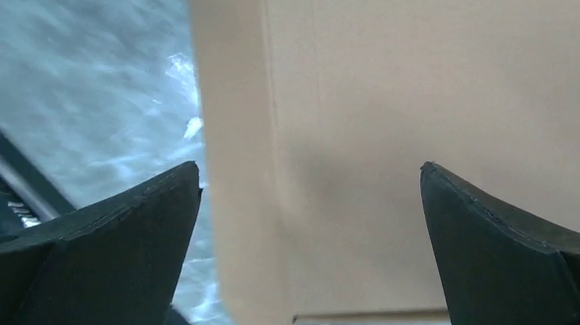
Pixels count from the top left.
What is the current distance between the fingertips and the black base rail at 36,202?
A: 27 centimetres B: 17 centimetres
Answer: A
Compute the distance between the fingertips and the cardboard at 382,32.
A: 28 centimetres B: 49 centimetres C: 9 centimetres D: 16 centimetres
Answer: C
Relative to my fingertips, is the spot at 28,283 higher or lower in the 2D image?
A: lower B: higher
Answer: A
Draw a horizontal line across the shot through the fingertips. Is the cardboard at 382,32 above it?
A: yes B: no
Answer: A
